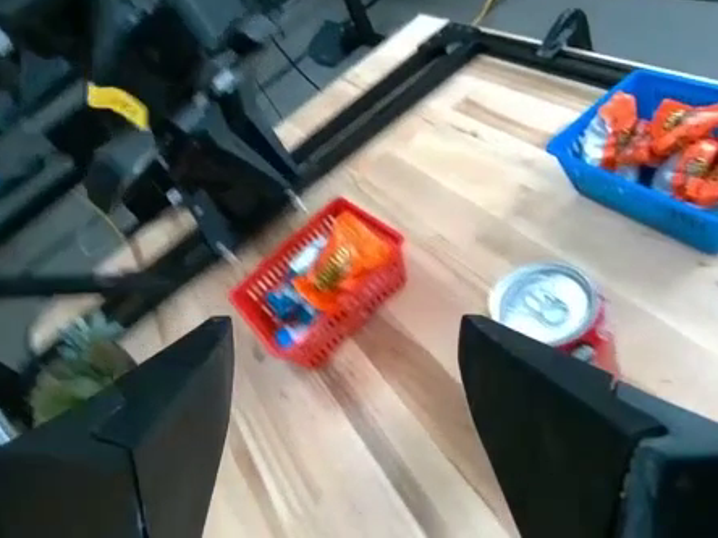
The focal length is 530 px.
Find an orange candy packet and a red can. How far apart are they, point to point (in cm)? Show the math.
Orange candy packet: at (356, 252), depth ≈ 47.3 cm
Red can: at (547, 302), depth ≈ 28.4 cm
Gap in the image plane ≈ 8.9 cm
Depth gap = 47.3 - 28.4 = 18.9 cm
Total distance = sqrt(gap in the image plane^2 + depth gap^2) = sqrt(8.9^2 + 18.9^2) = 20.9 cm
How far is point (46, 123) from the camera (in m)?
0.956
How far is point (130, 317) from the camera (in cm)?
65.9
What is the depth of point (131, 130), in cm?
29.9
